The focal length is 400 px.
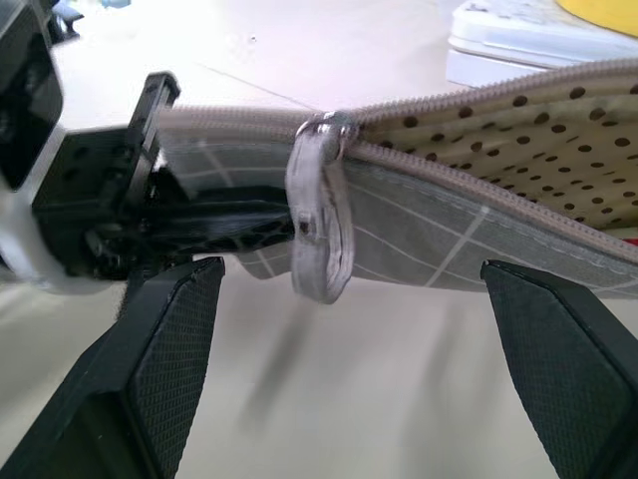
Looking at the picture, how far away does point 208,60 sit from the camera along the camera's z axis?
1.493 feet

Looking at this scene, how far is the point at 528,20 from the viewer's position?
0.282 meters

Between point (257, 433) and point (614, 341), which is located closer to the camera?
point (614, 341)

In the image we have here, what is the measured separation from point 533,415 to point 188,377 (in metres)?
0.069

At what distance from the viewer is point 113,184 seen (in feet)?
0.395

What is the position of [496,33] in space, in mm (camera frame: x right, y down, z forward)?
(139, -157, 297)

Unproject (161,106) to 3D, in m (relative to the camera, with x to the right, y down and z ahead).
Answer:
(-0.057, -0.050, 0.146)

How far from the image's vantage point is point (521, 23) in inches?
11.18

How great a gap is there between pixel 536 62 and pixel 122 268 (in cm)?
31.5

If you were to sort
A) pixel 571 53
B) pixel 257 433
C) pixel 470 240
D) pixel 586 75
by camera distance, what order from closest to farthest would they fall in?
pixel 586 75 < pixel 470 240 < pixel 257 433 < pixel 571 53

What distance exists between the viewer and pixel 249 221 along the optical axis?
120 mm

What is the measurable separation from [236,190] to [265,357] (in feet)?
0.335

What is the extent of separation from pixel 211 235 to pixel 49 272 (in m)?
0.057

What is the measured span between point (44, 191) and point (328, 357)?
0.136m

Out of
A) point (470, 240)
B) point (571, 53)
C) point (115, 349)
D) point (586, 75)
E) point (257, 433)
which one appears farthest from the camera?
point (571, 53)

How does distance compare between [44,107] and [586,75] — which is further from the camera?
[44,107]

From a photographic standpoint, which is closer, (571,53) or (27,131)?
(27,131)

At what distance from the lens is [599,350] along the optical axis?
0.062m

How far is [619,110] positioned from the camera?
93 millimetres

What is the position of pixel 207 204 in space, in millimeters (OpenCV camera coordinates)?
(-34, -11, 125)

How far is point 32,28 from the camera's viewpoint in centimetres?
11.6

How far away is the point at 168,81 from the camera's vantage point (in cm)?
15.2

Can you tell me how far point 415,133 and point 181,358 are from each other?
0.237 feet
